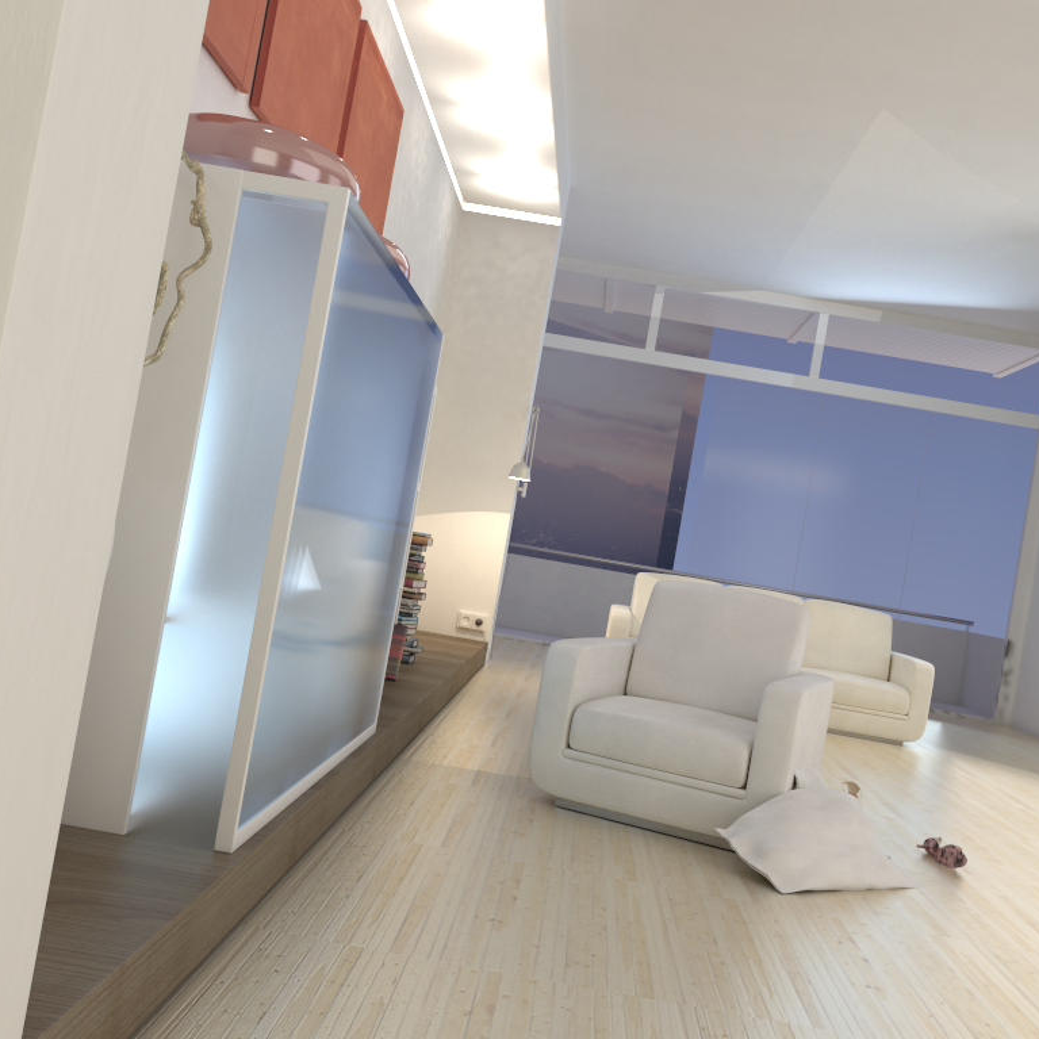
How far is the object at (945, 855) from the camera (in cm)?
441.4
